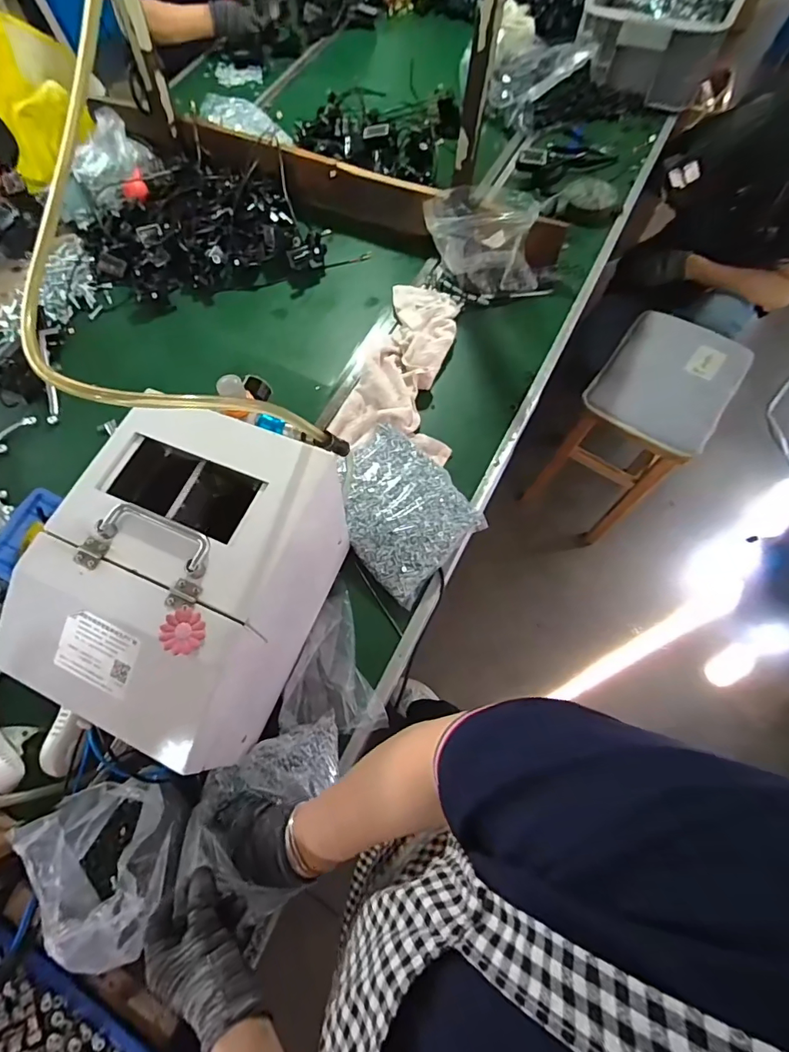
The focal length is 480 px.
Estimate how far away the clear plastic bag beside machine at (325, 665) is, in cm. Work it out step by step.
Edge pixels: (346, 589), (281, 732)
Physical span ~ 21.2 cm
Apparent span = sqrt((346 - 281)**2 + (732 - 589)**2) = 157 px
Distance = focal length * physical span / apparent span = 480 * 21.2 / 157 = 64.8 cm
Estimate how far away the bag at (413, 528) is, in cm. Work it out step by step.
Edge pixels: (345, 457), (449, 562)
Physical span ~ 22.1 cm
Apparent span = sqrt((449 - 345)**2 + (562 - 457)**2) = 148 px
Distance = focal length * physical span / apparent span = 480 * 22.1 / 148 = 71.7 cm
